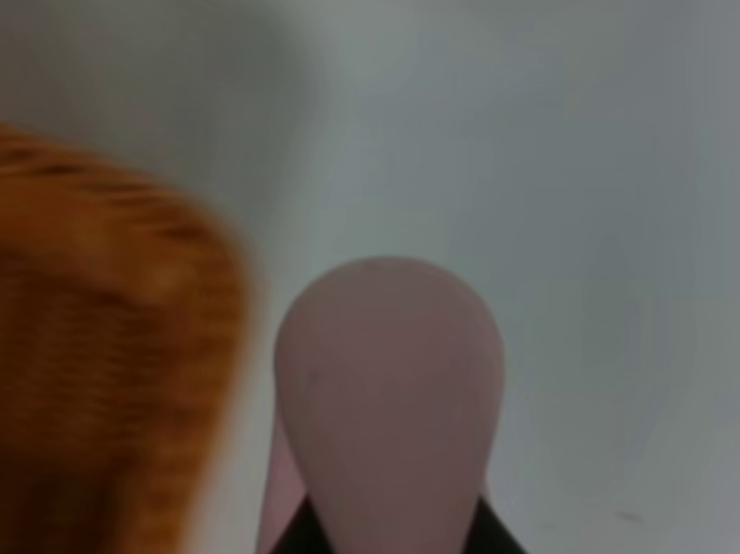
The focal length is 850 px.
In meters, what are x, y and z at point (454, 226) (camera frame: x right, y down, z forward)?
(0.034, -0.021, 0.348)

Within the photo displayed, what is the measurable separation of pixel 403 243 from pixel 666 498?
0.148m

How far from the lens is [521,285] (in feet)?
1.145

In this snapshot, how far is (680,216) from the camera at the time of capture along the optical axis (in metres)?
0.353

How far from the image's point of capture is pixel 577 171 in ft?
1.151

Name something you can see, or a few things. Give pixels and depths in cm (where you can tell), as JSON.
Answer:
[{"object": "blurred basket", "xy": [48, 390], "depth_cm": 33.0}, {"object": "peach", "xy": [392, 404]}]

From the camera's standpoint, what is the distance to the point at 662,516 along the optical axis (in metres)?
0.350

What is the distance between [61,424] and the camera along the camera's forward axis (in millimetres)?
330

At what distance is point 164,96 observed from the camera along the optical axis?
338mm

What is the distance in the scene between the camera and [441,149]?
348 mm

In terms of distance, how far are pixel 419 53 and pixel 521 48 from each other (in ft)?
0.137

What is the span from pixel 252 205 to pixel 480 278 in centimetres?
9.7

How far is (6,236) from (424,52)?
0.179 m

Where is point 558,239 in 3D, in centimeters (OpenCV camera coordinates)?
(7.7, -1.5, 35.0)

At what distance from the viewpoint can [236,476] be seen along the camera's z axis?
342 millimetres
